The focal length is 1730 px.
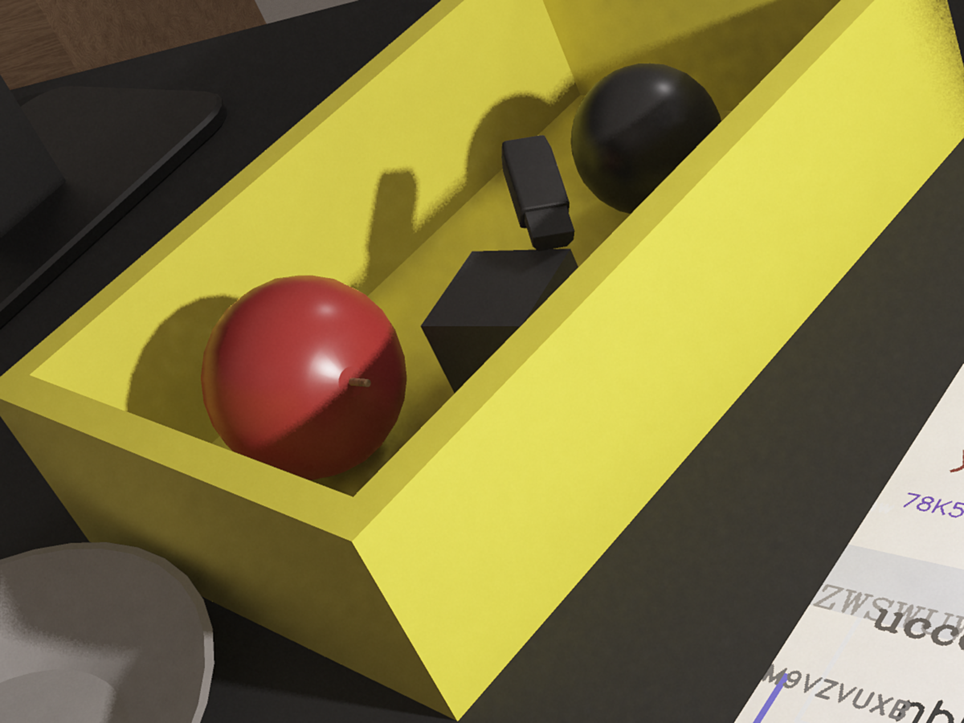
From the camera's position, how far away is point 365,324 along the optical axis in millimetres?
579

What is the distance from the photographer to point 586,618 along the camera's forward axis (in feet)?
1.68

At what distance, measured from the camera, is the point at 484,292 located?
0.59m

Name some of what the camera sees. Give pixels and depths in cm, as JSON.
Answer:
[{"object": "plug", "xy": [537, 192], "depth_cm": 59.4}]

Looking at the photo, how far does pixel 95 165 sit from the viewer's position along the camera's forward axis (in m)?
0.88

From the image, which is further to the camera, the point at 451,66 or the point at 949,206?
the point at 451,66

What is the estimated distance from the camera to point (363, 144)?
677mm

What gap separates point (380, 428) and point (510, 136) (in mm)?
195

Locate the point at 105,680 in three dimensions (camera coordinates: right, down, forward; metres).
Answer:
(-0.123, 0.104, 0.566)

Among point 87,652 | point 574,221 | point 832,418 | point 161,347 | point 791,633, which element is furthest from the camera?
point 574,221

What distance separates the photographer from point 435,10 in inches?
27.69

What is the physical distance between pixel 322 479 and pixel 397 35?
34.7cm

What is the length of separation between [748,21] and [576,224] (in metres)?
0.10

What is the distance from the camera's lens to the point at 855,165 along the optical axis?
0.58 meters

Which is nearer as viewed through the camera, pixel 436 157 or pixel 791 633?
pixel 791 633

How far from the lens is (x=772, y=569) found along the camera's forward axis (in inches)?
19.62

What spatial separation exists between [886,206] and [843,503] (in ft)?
0.46

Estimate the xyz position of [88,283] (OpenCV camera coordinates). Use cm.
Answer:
(-18.2, -3.6, 80.1)
